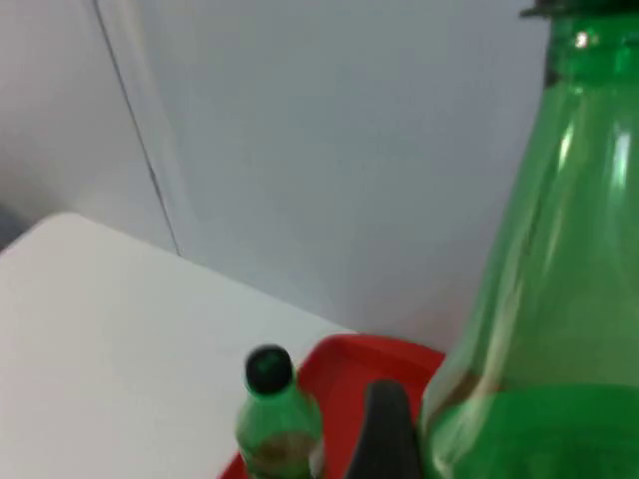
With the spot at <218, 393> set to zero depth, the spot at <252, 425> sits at -211 mm.
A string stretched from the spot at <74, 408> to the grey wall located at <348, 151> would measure 385 mm.
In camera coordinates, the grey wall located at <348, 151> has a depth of 482 mm.
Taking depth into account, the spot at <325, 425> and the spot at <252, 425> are 195 mm apart.
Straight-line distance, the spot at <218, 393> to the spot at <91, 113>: 322 mm.
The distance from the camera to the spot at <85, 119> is 662 mm.
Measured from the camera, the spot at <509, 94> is 375 mm away.
